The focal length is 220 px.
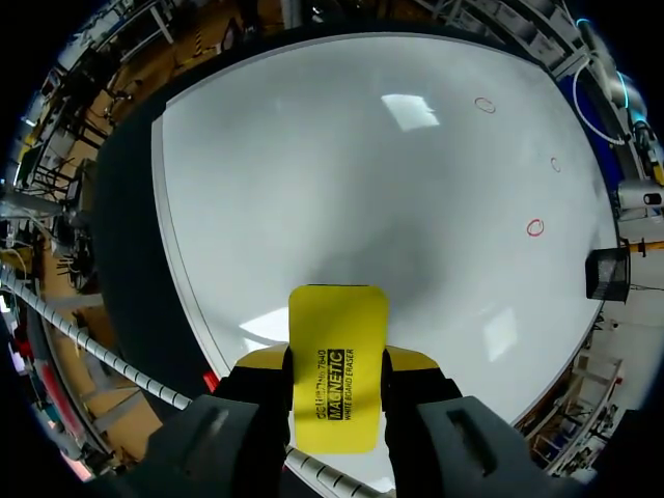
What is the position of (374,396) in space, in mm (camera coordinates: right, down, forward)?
(18, 70, 90)

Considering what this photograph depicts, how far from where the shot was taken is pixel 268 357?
8.4 cm

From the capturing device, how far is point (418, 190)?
16.6cm

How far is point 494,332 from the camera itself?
164mm

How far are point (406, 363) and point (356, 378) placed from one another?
0.03 meters

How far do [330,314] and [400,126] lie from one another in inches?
6.77

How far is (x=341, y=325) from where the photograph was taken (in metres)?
0.10

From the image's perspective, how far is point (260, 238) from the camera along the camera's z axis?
0.16 meters

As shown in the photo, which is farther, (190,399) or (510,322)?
(510,322)

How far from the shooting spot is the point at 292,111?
6.46 inches

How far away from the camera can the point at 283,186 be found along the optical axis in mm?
161

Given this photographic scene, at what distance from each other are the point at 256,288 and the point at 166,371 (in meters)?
0.15

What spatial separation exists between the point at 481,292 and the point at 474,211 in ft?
0.24

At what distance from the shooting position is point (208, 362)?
0.493 feet

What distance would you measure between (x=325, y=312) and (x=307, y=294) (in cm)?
1.2

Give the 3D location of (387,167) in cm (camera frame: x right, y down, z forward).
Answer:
(4.1, -7.0, 16.5)

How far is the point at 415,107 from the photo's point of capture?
0.17 m

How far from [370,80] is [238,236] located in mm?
198

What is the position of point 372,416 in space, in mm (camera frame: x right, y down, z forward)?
(18, 83, 88)
